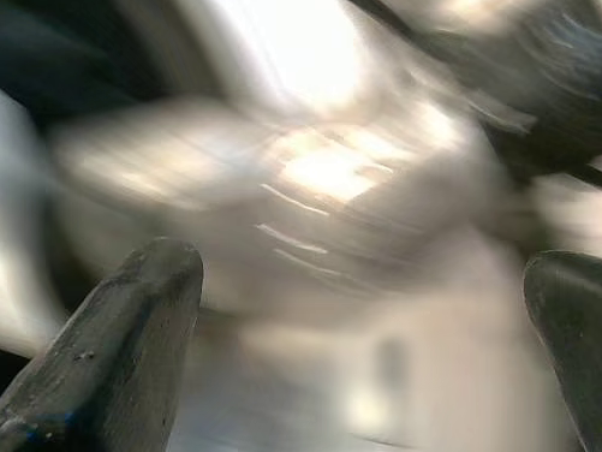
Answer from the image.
- Can you tell me which is farther away, the point at x=353, y=428 or the point at x=568, y=373?
[A] the point at x=353, y=428
[B] the point at x=568, y=373
- A
- What is the true 3D distance from the point at x=108, y=293 to the point at x=292, y=408?
[A] 13 cm
[B] 35 cm
[C] 8 cm
[D] 21 cm
- D
- The point at x=329, y=421 — depth?
[A] 39 cm
[B] 27 cm
- B
- Please report the distance between the lens and the point at x=292, y=408.
[A] 6 cm
[B] 12 cm
[C] 26 cm
[D] 3 cm
- C
